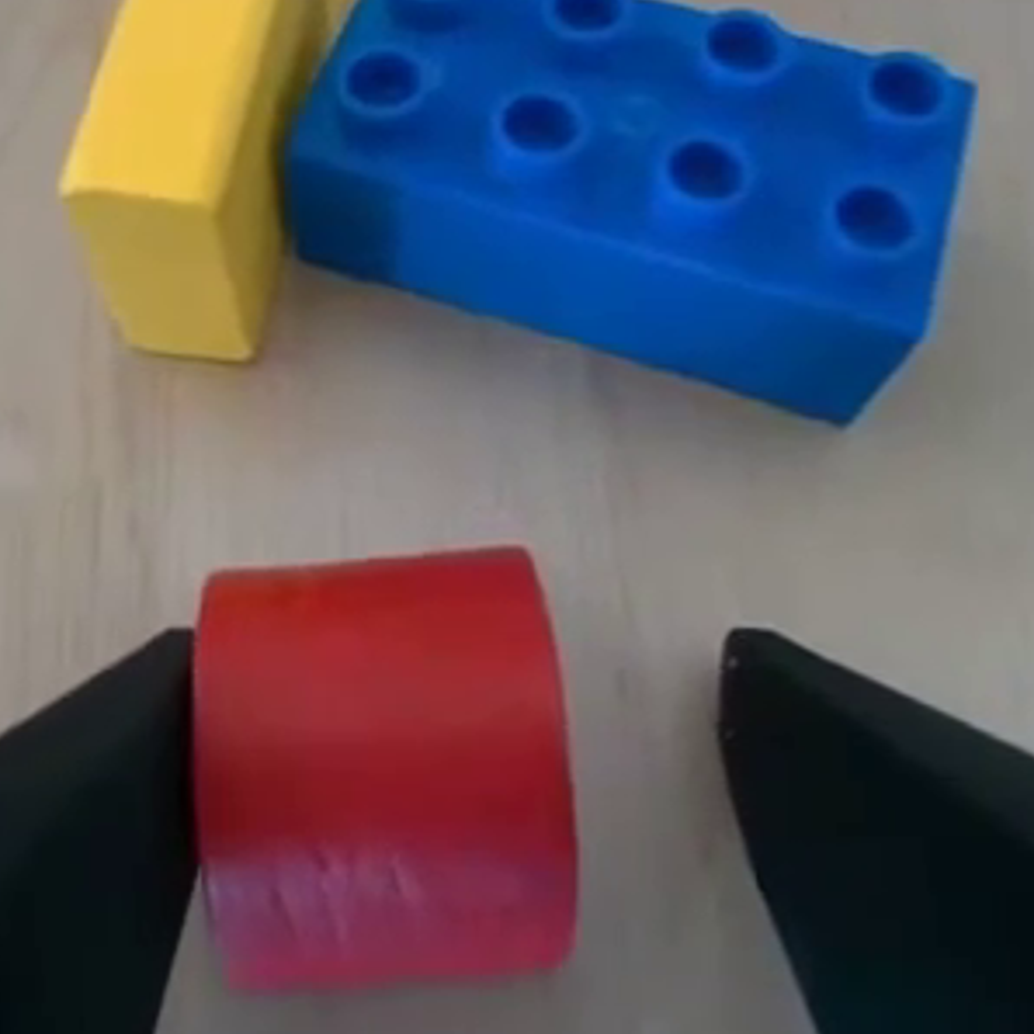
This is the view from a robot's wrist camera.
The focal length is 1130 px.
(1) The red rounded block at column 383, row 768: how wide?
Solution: 3.0 centimeters
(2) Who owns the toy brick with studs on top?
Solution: I can't tell from the photo who owns it.
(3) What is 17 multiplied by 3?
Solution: It is 51.
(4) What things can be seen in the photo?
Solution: There is a yellow block, a blue studded toy brick, a red rounded block and two dark gripper fingers on a pale wood-grain surface.
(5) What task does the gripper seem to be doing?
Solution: It seems to be picking up or releasing an object that sits between its open fingers.
